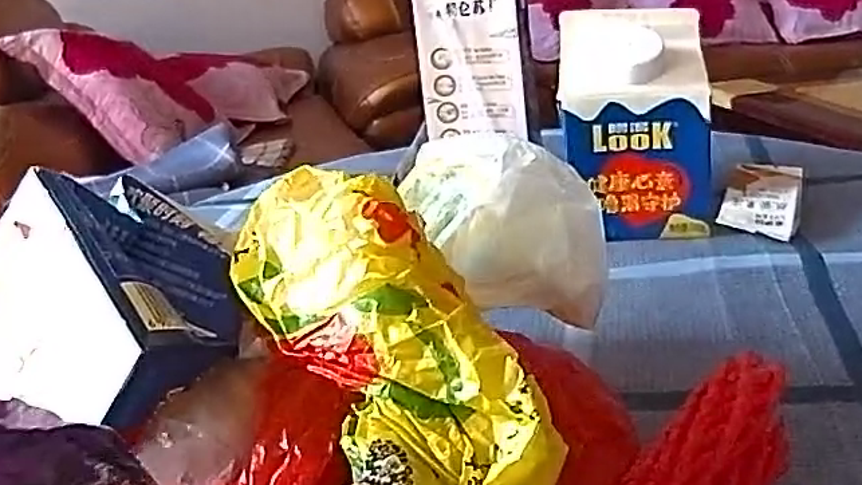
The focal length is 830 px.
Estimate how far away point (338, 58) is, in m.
2.183
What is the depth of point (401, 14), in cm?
224.2
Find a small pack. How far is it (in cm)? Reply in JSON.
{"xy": [758, 200], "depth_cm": 38.6}
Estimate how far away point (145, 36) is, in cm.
230.5
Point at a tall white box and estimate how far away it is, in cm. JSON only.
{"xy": [471, 68], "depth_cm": 39.0}
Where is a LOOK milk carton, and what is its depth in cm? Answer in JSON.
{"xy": [637, 149], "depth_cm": 37.9}
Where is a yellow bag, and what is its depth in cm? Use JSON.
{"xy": [416, 389], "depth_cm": 15.9}
